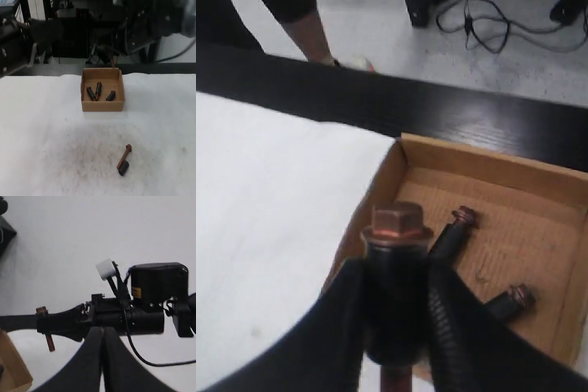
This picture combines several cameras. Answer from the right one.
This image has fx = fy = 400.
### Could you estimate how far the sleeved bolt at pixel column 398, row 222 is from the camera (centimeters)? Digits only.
10.5

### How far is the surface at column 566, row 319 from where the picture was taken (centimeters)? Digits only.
26.2

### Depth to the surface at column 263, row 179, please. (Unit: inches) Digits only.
15.4

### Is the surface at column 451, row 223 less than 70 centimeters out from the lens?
yes

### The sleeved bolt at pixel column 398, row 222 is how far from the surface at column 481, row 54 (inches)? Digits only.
51.5

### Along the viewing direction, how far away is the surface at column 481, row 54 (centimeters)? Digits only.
129.2

